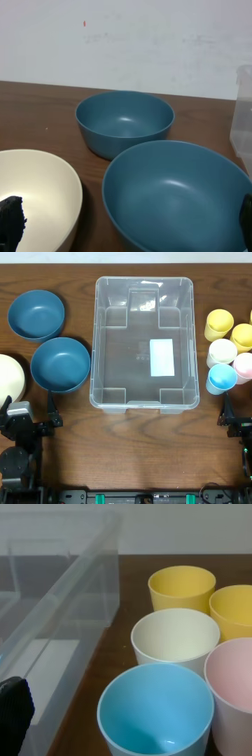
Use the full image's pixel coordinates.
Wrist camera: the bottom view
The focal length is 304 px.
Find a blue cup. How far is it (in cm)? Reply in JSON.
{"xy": [155, 707], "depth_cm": 24.7}
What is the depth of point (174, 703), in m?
0.24
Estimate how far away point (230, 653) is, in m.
0.25
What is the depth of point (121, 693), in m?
0.22
